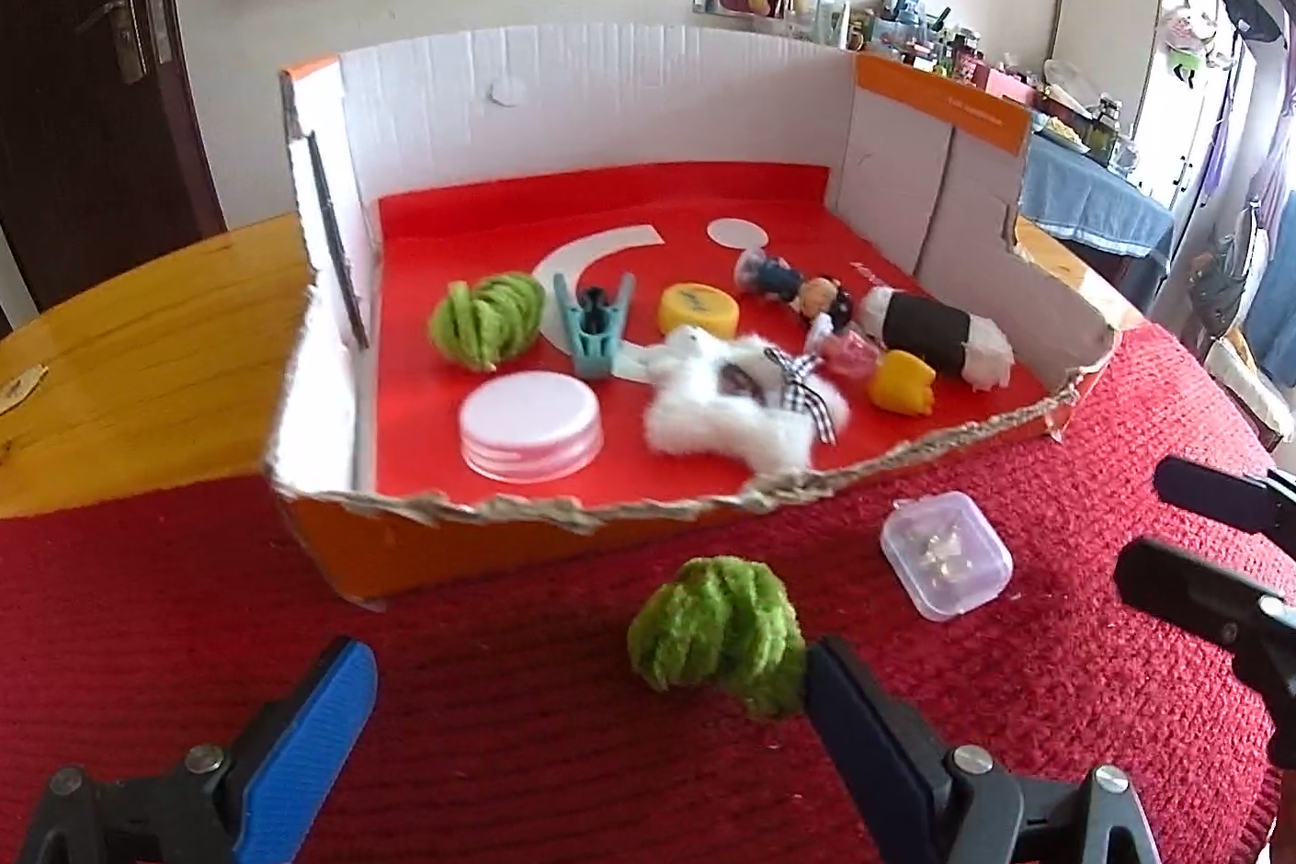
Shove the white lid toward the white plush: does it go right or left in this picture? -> Right.
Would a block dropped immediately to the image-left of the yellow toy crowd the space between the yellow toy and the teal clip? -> Yes.
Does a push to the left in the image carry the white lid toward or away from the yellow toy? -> Away from.
